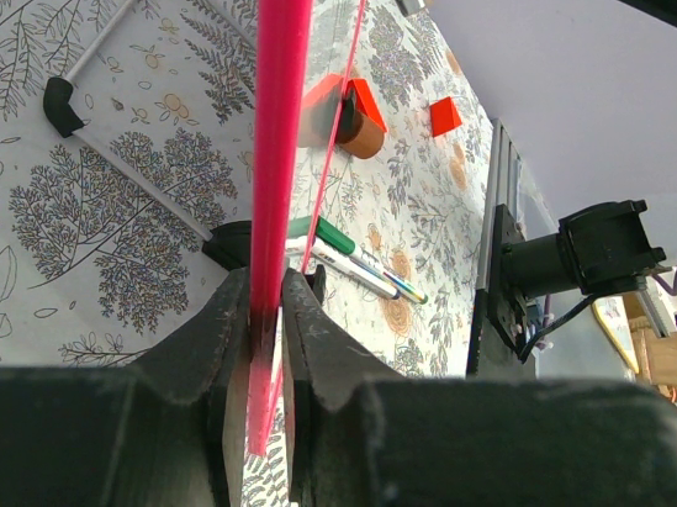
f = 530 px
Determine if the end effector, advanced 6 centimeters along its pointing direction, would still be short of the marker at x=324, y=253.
Yep.
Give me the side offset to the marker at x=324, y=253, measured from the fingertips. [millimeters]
35 to the right
